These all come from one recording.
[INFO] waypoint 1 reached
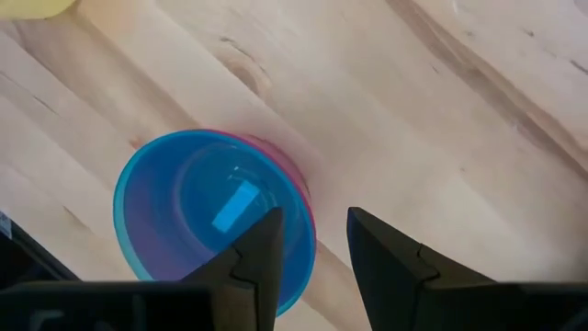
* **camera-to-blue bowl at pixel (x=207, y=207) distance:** 20.7 cm
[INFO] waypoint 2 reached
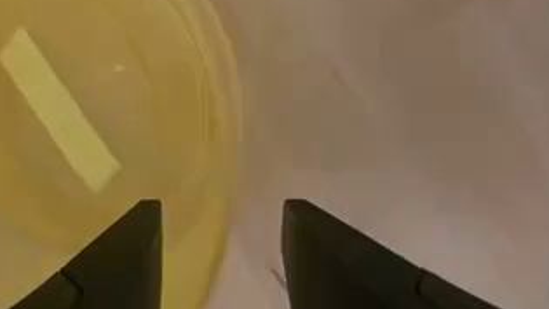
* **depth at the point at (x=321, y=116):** 12.8 cm
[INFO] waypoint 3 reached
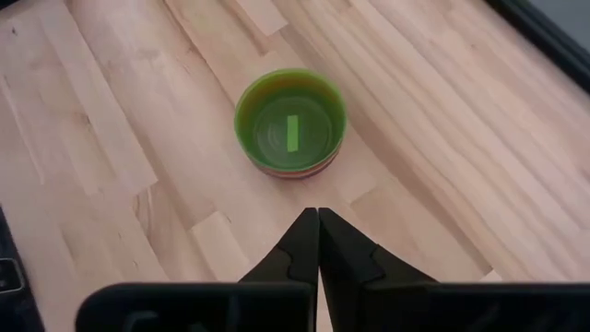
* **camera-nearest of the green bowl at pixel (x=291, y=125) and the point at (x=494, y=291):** The point at (x=494, y=291)
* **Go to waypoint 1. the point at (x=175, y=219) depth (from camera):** 20.5 cm
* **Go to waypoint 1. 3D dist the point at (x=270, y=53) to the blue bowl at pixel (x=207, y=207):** 11.0 cm
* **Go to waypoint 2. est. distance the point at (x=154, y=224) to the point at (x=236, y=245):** 5.2 cm
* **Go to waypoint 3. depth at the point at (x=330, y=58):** 42.8 cm
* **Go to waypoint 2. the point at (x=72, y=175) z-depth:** 14.5 cm
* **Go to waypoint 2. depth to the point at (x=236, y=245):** 14.1 cm
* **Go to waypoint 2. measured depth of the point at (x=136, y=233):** 8.6 cm
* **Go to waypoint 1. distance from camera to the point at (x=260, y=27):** 17.4 cm
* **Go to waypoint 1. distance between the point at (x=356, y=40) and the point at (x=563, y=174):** 13.5 cm
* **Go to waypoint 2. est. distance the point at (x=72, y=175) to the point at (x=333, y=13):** 7.8 cm
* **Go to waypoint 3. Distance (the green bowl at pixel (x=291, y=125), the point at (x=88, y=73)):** 32.7 cm
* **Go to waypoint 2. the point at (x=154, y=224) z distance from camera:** 9.1 cm
